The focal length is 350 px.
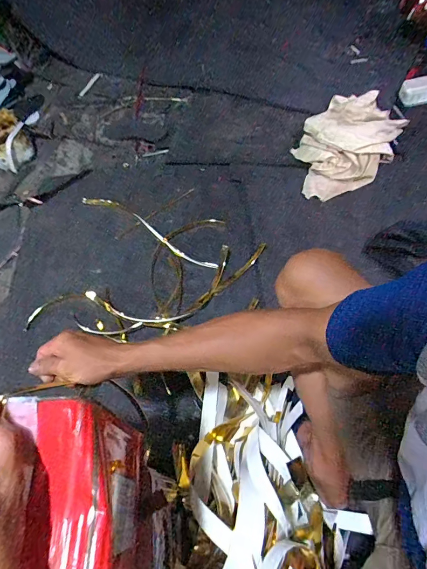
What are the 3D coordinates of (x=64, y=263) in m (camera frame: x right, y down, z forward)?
(-0.412, -0.057, 0.959)

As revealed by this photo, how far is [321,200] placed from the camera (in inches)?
37.66

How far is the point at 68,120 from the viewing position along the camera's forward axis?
1.297 m

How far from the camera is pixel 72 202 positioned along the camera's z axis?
1052 millimetres

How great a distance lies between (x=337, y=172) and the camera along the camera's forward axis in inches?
36.99

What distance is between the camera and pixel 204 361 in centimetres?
43.6

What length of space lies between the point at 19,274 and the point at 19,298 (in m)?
0.081

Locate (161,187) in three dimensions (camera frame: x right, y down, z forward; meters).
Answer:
(-0.154, -0.286, 1.027)

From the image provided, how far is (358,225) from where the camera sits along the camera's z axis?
96.6cm

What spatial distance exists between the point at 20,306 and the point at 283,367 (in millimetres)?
764

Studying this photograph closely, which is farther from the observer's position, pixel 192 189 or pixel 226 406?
pixel 192 189

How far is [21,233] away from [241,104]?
0.753 m

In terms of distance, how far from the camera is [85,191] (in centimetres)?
106.4

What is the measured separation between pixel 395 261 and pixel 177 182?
62.6 cm

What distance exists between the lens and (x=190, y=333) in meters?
0.440

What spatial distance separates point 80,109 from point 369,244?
45.41 inches

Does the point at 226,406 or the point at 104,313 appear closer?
the point at 226,406

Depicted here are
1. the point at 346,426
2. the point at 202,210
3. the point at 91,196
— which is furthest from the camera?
the point at 91,196

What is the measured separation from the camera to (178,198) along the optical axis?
3.293 feet

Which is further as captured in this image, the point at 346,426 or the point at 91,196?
the point at 91,196

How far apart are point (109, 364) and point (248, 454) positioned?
13.07 inches

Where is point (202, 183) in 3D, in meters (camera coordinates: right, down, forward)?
(-0.031, -0.285, 0.978)

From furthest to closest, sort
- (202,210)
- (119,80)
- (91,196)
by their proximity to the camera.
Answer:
(119,80) > (91,196) > (202,210)
